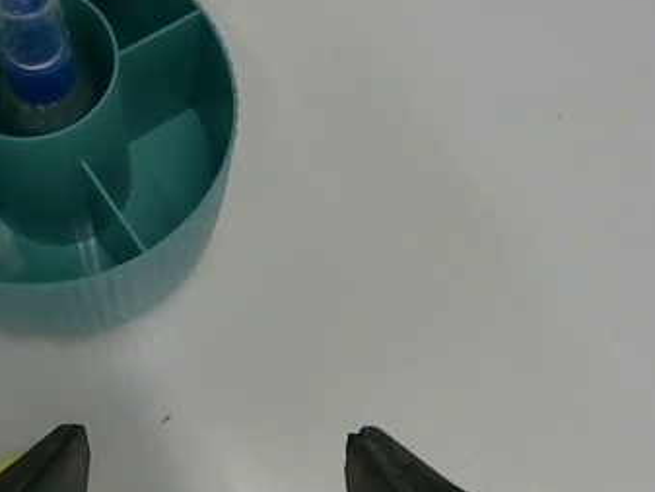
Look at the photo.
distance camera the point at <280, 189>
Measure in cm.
Estimated at 38.8 cm.
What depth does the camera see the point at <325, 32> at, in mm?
Depth: 427 mm.
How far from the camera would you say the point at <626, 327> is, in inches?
Somewhere near 15.7 in.
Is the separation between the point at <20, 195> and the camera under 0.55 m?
yes
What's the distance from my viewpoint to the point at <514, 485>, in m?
About 0.356 m from the camera.
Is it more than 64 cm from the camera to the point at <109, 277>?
no
